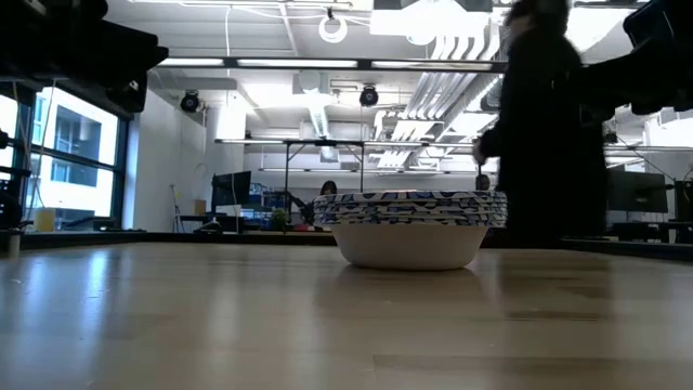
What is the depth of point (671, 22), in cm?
34.7
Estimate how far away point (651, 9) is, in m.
0.360
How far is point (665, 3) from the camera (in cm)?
34.7
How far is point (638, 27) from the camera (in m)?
0.381
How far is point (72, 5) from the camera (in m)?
0.333
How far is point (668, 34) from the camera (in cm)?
35.3
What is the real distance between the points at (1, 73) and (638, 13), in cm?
67.7
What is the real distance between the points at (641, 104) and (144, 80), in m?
0.591
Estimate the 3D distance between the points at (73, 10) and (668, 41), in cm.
57.8
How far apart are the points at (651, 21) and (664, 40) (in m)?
0.063
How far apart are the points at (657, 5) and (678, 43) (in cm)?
4.5
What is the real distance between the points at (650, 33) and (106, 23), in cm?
55.7
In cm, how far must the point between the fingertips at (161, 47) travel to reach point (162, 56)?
1.0
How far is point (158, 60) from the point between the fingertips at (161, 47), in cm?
1.6
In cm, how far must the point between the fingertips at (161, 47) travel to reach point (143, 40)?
1.8
